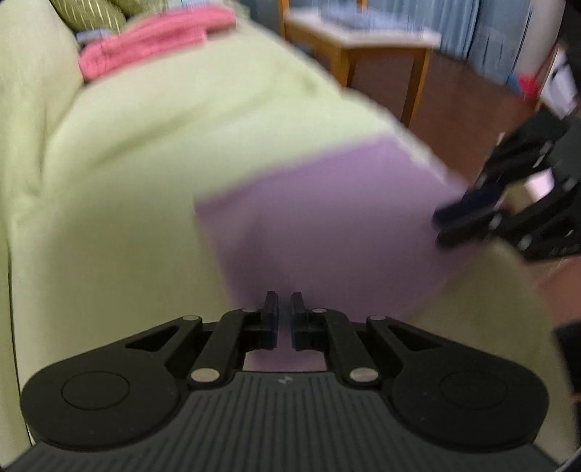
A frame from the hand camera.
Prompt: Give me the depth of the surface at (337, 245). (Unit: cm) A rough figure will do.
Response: roughly 23 centimetres

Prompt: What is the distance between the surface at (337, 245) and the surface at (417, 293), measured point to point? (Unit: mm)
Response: roughly 80 millimetres

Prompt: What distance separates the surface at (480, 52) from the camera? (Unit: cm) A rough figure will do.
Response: roughly 126 centimetres

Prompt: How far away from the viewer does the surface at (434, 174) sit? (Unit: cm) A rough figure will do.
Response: roughly 27 centimetres

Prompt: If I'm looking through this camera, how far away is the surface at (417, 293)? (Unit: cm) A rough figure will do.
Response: roughly 20 centimetres

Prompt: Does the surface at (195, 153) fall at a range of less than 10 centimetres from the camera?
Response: no

